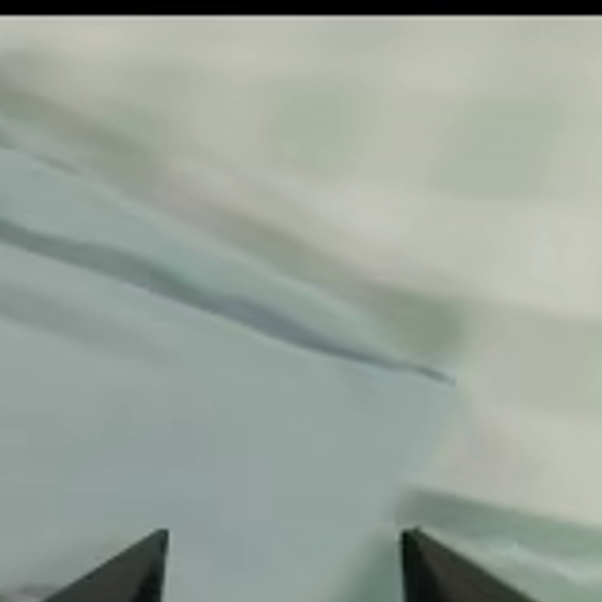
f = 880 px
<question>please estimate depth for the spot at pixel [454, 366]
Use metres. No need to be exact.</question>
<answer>~0.34 m</answer>
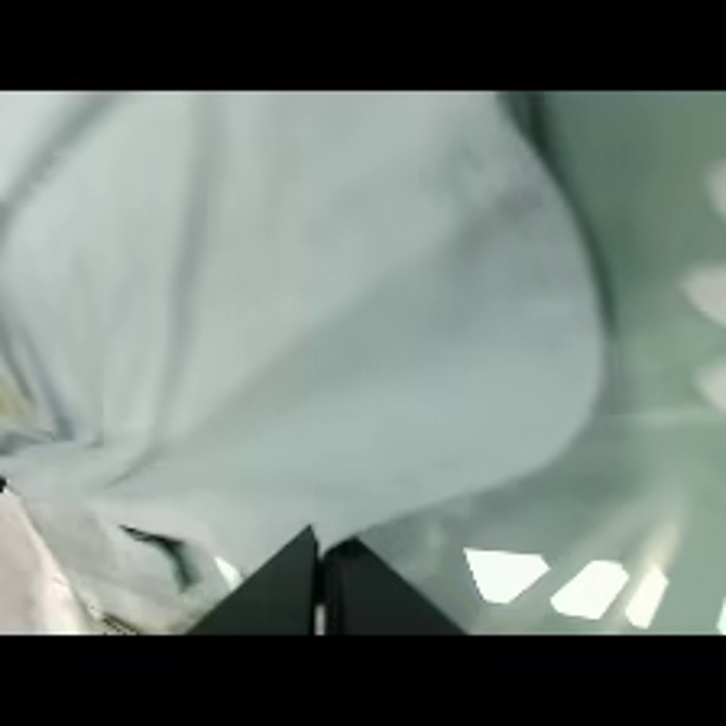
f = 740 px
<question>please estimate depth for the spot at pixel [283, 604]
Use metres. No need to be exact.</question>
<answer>~0.14 m</answer>
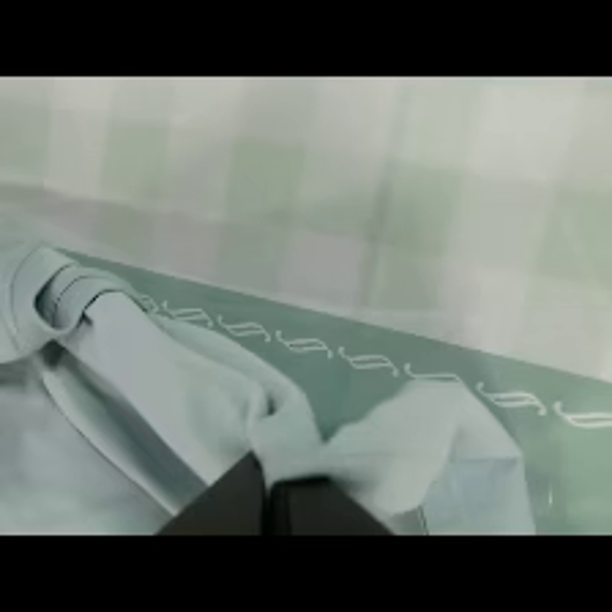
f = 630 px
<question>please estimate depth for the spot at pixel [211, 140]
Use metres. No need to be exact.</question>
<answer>~0.34 m</answer>
